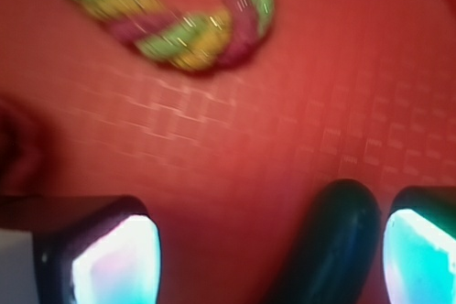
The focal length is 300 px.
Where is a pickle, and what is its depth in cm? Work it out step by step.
Location: (328, 255)
Opposite edges: (293, 246), (364, 284)
Size in pixels = √((364 - 293)² + (284 - 246)²) = 81 px
Real size ≈ 2.3 cm
Depth = focal length × real size / size in pixels = 300 × 2.3 / 81 = 8.5 cm
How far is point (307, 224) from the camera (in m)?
0.10
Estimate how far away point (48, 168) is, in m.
0.10
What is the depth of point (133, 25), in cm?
9.5
